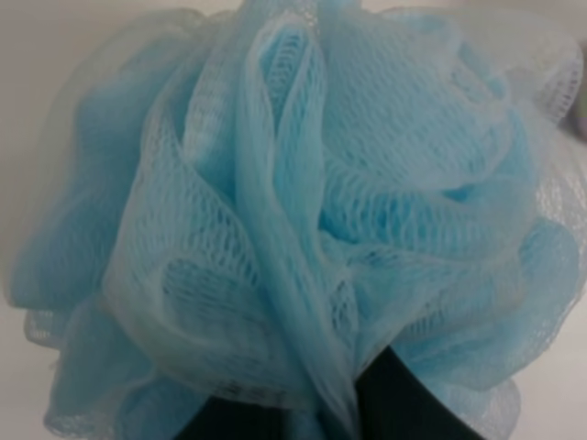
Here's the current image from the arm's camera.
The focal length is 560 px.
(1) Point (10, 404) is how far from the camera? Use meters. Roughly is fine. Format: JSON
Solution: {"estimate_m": 0.29}
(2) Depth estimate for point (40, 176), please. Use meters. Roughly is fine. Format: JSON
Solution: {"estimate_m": 0.28}
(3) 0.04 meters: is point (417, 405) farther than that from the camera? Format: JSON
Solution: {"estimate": true}
